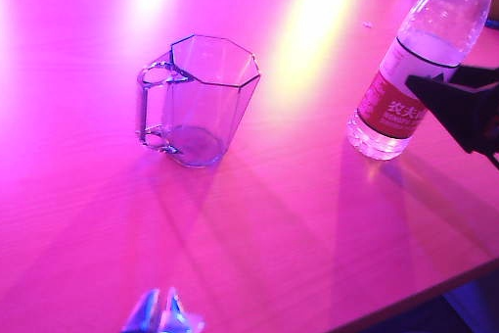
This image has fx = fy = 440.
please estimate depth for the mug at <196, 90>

around 0.355 metres

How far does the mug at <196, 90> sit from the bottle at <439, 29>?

around 0.232 metres

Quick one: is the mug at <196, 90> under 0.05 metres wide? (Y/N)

N

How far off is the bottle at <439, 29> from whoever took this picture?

around 0.403 metres

